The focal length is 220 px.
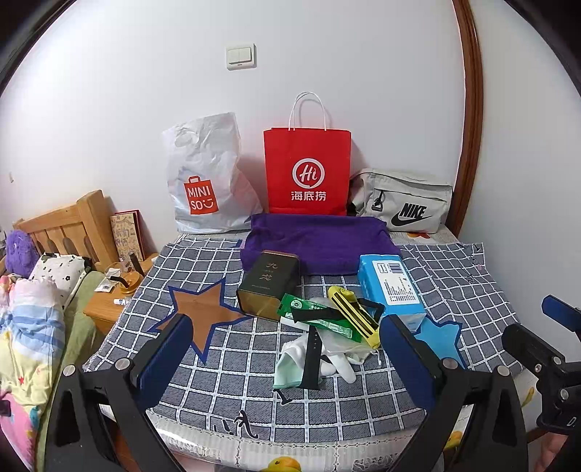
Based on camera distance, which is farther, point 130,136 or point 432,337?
point 130,136

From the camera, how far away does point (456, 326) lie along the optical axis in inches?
12.54

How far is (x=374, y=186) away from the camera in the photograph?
1.936 feet

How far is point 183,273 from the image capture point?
480 millimetres

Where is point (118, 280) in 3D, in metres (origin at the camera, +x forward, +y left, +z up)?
(0.456, 0.437, -0.072)

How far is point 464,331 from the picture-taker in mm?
309

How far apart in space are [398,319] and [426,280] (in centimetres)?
42.6

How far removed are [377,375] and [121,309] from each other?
74.4 centimetres

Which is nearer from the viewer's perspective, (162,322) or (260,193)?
(162,322)

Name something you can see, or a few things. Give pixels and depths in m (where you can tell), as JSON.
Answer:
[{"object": "small nightstand", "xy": [105, 309], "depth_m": 0.573}, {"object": "checked cloth", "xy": [363, 396], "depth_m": 0.256}, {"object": "wall", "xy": [327, 55]}, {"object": "pale green cloth", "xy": [291, 370], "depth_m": 0.273}, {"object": "brown star", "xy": [209, 314], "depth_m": 0.381}]

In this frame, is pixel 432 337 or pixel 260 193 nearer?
pixel 432 337

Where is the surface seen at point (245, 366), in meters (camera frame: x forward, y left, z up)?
(0.300, 0.063, -0.171)

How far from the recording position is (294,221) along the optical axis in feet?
2.043

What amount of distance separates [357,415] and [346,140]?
586 millimetres

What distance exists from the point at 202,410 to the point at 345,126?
762 millimetres

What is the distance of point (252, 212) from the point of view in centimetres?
61.2

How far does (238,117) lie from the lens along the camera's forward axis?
1.912 ft

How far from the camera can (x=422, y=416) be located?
0.678 feet
